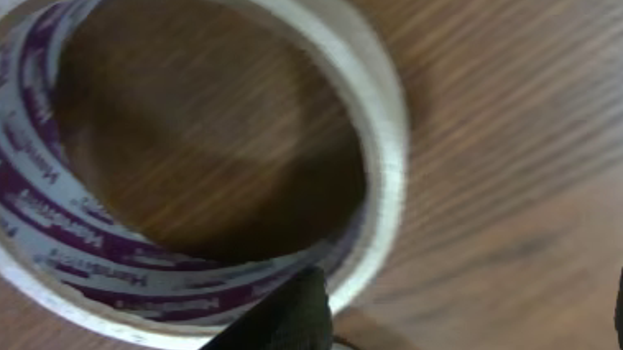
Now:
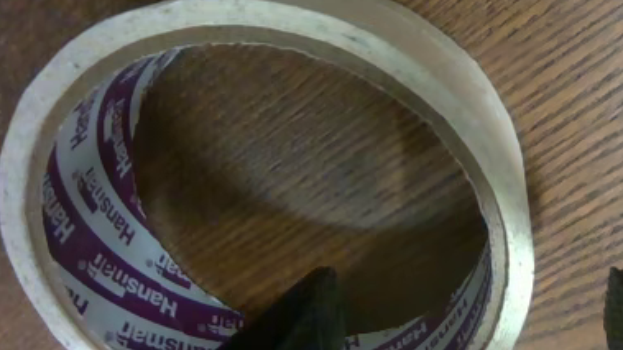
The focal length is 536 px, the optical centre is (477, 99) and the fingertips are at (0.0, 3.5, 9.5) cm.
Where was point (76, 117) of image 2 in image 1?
out of view
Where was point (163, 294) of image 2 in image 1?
[88, 229]
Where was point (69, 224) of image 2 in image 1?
out of view
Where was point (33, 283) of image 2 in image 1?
out of view
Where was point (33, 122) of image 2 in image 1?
out of view
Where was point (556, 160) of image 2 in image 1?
[431, 92]
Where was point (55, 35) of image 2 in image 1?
out of view
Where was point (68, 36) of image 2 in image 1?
out of view
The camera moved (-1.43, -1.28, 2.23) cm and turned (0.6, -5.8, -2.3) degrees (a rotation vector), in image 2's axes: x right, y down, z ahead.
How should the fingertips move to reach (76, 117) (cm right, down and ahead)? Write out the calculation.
In image 1: out of view, so can't triangulate
Depth by eye: about 8.6 cm
Right of the camera = (x - centre x) * depth / focal length = (76 - 477) * 8.6 / 536 = -6.4 cm
Down from the camera = (y - centre y) * depth / focal length = (117 - 99) * 8.6 / 536 = 0.3 cm
From the fingertips = (right, down, depth) - fingertips = (-6.4, 0.3, 8.6) - (0.0, 3.5, 9.5) = (-6.4, -3.2, -0.9) cm
Between the fingers? no
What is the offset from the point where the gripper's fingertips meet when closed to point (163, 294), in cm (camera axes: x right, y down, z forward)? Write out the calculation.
In image 1: (88, 229)
Lens distortion: small
Without the rotation = (88, 229) rotated by (-0.6, 5.8, 2.3) degrees = (160, 213)
Shift in y = 213 - 294 = -81 px
Pixels from centre = 213 - 99 = 114 px
Depth = (focal length * move down - pixels from centre * move ahead) / shift = (536 * (-1.28) - 114 * 2.23) / (-81) = (-686.08 - 254.22) / (-81) = -940.3 / (-81) = 11.6 cm
Right of the camera = (x - centre x) * depth / focal length = (163 - 477) * 11.6 / 536 = -6.8 cm
Down from the camera = (y - centre y) * depth / focal length = (294 - 99) * 11.6 / 536 = 4.2 cm
From the fingertips = (right, down, depth) - fingertips = (-6.8, 4.2, 11.6) - (0.0, 3.5, 9.5) = (-6.8, 0.7, 2.1) cm
Between the fingers? no
